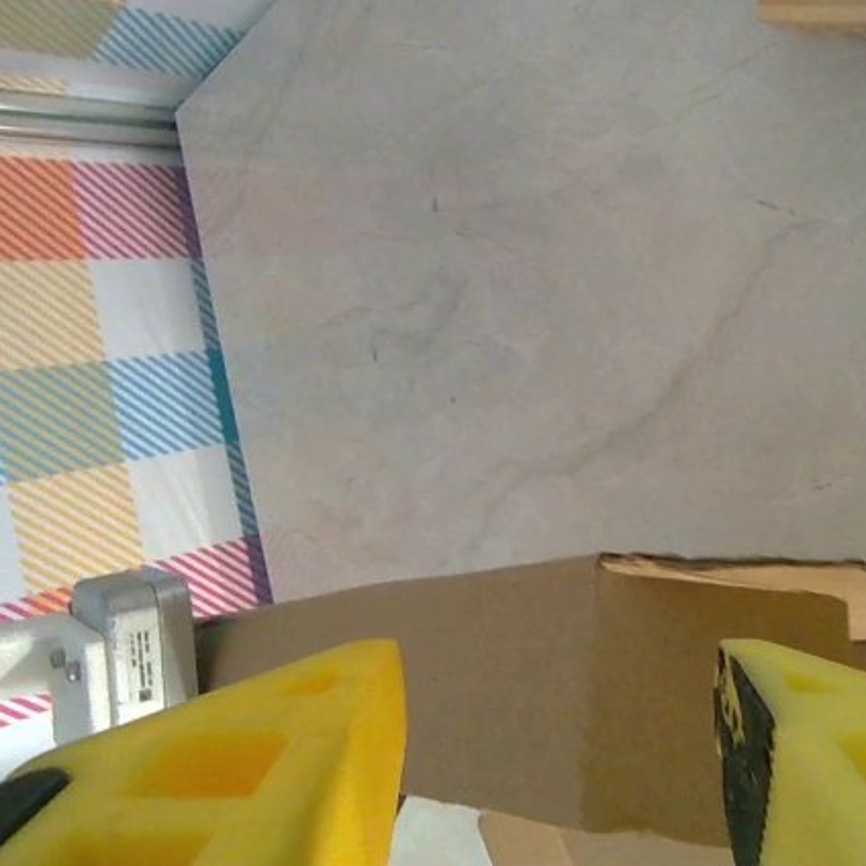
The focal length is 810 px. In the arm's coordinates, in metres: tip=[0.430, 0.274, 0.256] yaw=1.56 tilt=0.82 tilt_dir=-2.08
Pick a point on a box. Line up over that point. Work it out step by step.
Box: pixel (560, 677)
Going straight down, the gripper lands at: (717, 598)
Error right in the image: about -0.016 m
Error up in the image: about -0.012 m
Image right, in the arm's axes = (cos(yaw), sin(yaw)) = (cos(1.56), sin(1.56)) = (0.011, 1.000)
Image up, in the arm's axes = (-sin(yaw), cos(yaw)) = (-1.000, 0.011)
Move = error right * image right + error up * image up = -0.016 * (0.011, 1.000) + (-0.012) * (-1.000, 0.011) = (0.012, -0.016) m
Target = tip + move = (0.430, 0.274) + (0.012, -0.016) = (0.442, 0.258) m
Length of the move = sqrt(0.012^2 + (-0.016)^2) = 0.02000 m
Lined up already (within 0.02 m)? 0.02000 >= 0.02, so no
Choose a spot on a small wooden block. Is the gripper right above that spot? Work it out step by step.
Small wooden block: pixel (820, 7)
Going straight down, the gripper lands at: (717, 598)
Error right in the image: about -0.065 m (measured parallel to the ground, though from here the point appears right of the landing spot)
Error up in the image: about 0.141 m
Image right, in the arm's axes = (cos(yaw), sin(yaw)) = (cos(1.56), sin(1.56)) = (0.011, 1.000)
Image up, in the arm's axes = (-sin(yaw), cos(yaw)) = (-1.000, 0.011)
Move = error right * image right + error up * image up = -0.065 * (0.011, 1.000) + 0.141 * (-1.000, 0.011) = (-0.142, -0.063) m
Target = tip + move = (0.430, 0.274) + (-0.142, -0.063) = (0.288, 0.211) m
Length of the move = sqrt((-0.142)^2 + (-0.063)^2) = 0.155 m
Lined up (within 0.02 m)? 0.155 >= 0.02, so no
